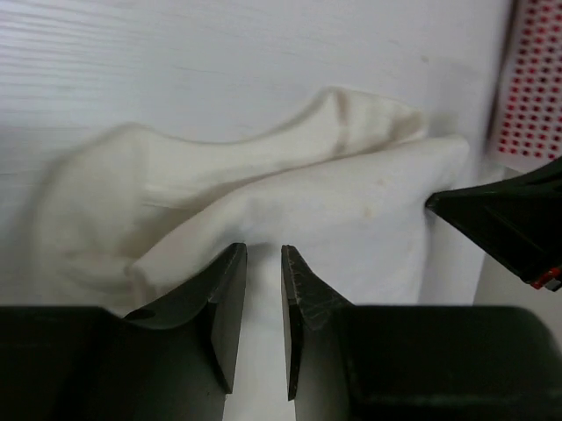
Input: I want the one farther from the camera, the surface at (488,381) or the surface at (470,55).
Output: the surface at (470,55)
Input: Find a cream cloth. Give the pixel, then the depth in centimeters. Write none for anything that's not in the picture.
Output: (290,184), 18 cm
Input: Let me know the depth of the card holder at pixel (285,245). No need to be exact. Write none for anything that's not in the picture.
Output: none
Input: How far is the surface at (320,208) from where the picture was taken? No need to be exact.
Output: 20 cm
